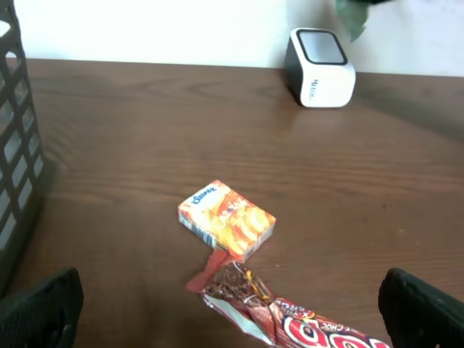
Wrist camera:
From where this photo was taken, how far away is the packet seen at (268,317) (m)? Roughly is fine. Format: JSON
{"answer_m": 0.21}
Shift needed to aim at the packet seen at (268,317), excluding any forward motion (m)? Roughly is fine. Format: JSON Use signs: + is right and down.
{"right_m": 0.03, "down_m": 0.11}
